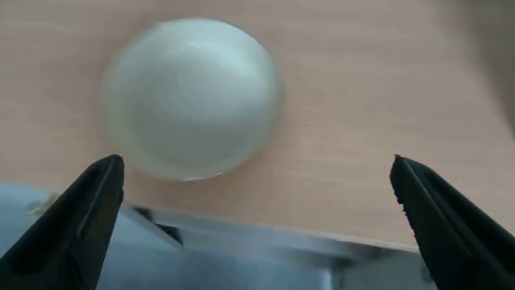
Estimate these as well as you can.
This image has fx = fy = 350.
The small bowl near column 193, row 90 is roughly 14.7 cm across.
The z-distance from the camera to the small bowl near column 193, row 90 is 31.4 cm.
